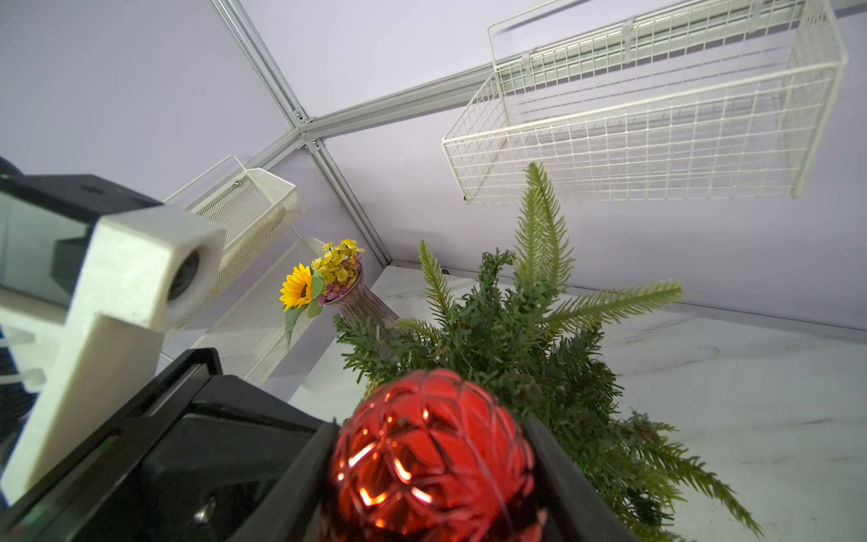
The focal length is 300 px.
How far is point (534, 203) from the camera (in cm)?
21.1
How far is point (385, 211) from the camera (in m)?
0.781
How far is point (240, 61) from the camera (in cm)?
59.1
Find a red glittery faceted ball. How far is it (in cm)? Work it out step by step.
Position in the image: (431, 461)
Edges: (333, 455), (533, 455)
Apparent span = 533 - 333 = 200 px
Real span ≈ 4.7 cm
Depth = focal length * real span / apparent span = 300 * 4.7 / 200 = 7.0 cm
